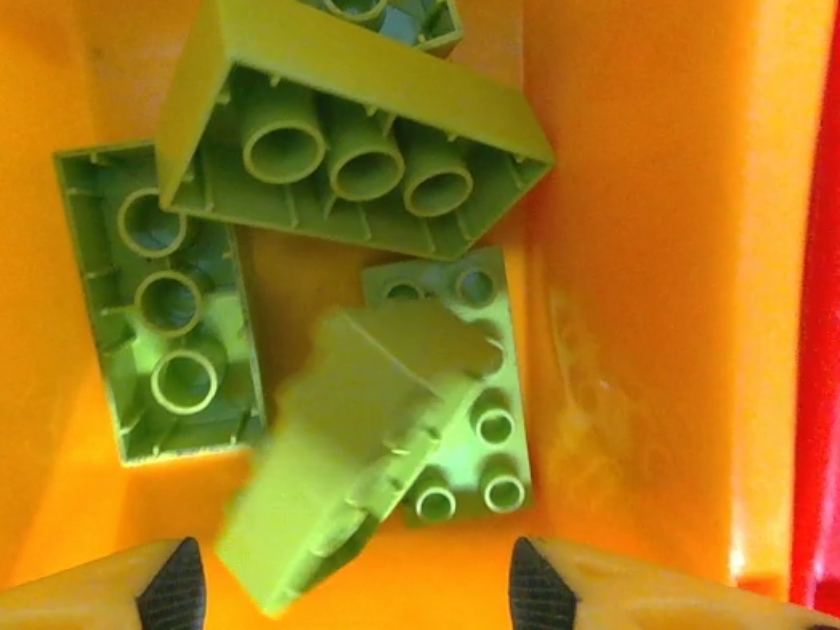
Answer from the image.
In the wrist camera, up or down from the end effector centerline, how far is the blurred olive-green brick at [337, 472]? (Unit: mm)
4 millimetres up
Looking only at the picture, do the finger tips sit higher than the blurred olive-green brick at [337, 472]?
no
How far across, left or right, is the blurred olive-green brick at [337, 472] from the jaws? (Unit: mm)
3 millimetres to the left
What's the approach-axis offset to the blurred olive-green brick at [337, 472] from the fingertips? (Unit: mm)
17 millimetres
